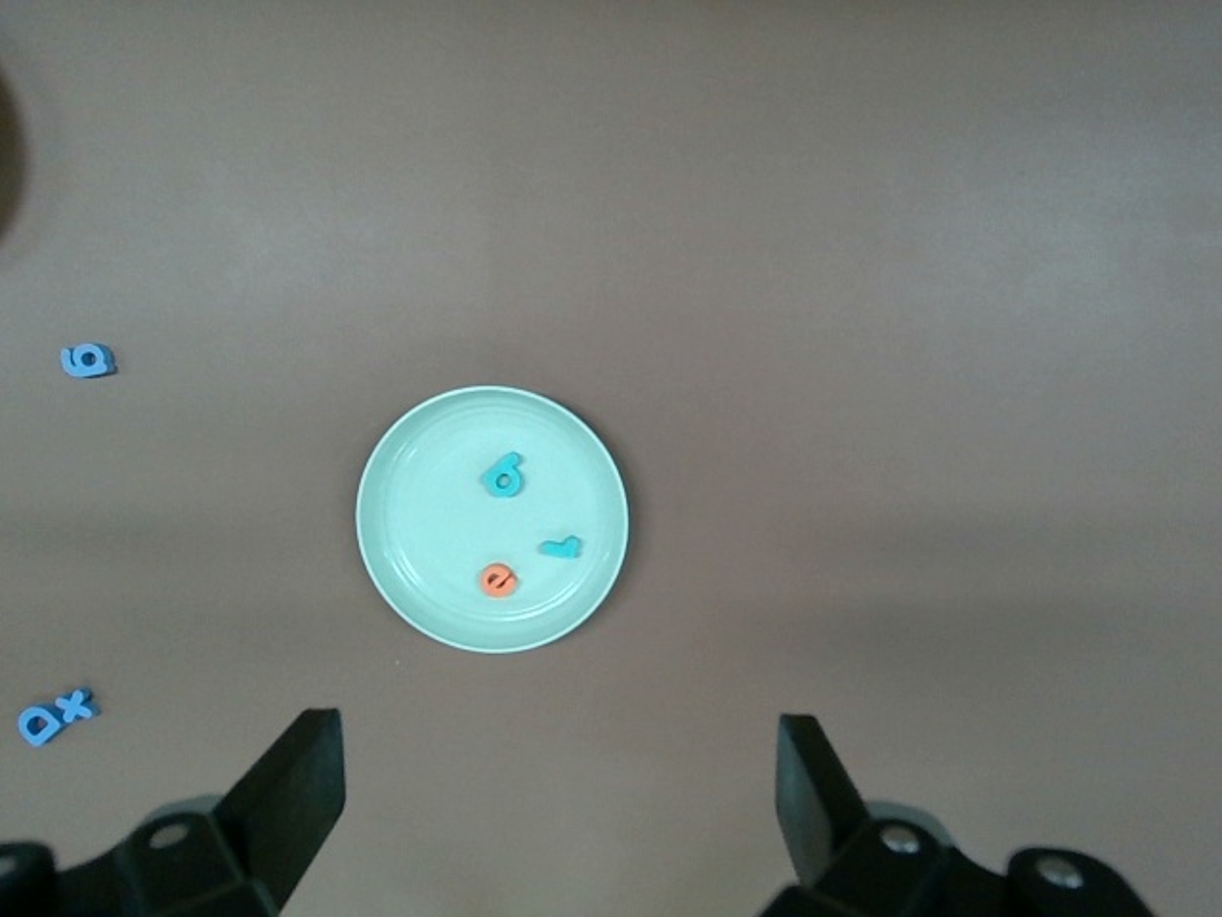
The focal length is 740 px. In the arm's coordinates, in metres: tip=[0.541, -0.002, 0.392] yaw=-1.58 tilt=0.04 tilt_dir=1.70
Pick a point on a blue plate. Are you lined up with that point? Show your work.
Blue plate: at (489, 497)
Spot straight below the gripper: (614, 482)
Offset right in the picture ~ -0.095 m
Offset up in the picture ~ -0.014 m
Picture right, in the arm's axes = (cos(yaw), sin(yaw)) = (cos(-1.58), sin(-1.58)) = (-0.009, -1.000)
Picture up, in the arm's axes = (-sin(yaw), cos(yaw)) = (1.000, -0.009)
Move = offset right * picture right + offset up * picture up = -0.095 * (-0.009, -1.000) + (-0.014) * (1.000, -0.009) = (-0.013, 0.095) m
Goal = tip + move = (0.541, -0.002) + (-0.013, 0.095) = (0.528, 0.093) m
Length of the move = sqrt((-0.013)**2 + 0.095**2) = 0.096 m
Lined up (within 0.02 m)? 0.096 >= 0.02, so no
